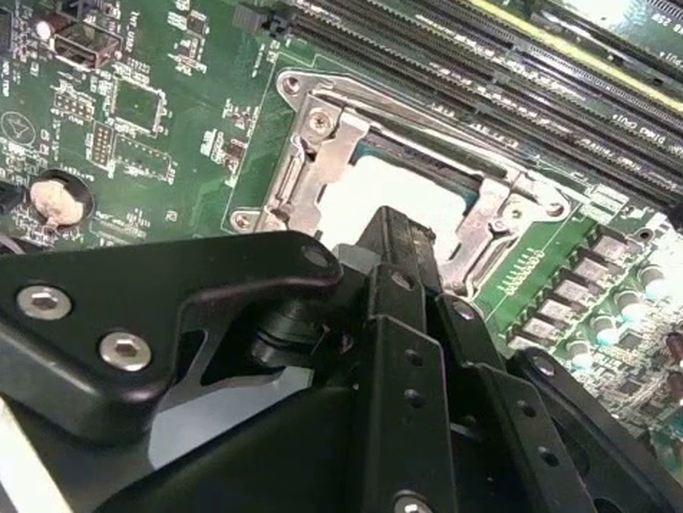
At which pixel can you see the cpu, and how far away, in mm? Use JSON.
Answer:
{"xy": [395, 188], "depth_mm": 187}

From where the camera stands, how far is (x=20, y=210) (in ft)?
0.749

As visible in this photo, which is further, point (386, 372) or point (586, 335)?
point (586, 335)

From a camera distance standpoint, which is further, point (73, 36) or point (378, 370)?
point (73, 36)

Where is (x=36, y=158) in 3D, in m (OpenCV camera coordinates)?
(-0.113, -0.036, 0.213)

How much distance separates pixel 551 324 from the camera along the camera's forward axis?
0.211m

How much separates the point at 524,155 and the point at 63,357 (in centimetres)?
15.0

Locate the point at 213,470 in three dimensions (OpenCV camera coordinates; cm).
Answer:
(-1.5, 2.6, 6.8)

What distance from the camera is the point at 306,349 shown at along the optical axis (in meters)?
0.114

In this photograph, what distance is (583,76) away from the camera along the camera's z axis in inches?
6.37

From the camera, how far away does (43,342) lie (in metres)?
0.068

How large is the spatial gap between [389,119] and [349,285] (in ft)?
0.248

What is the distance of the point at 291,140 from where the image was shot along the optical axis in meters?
0.184

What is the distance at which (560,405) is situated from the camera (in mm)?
109

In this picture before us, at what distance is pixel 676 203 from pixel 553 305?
5.4 centimetres

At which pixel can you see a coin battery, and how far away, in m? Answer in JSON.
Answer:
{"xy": [53, 197], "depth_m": 0.214}

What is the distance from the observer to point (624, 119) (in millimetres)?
168

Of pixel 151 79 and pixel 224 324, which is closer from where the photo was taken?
pixel 224 324
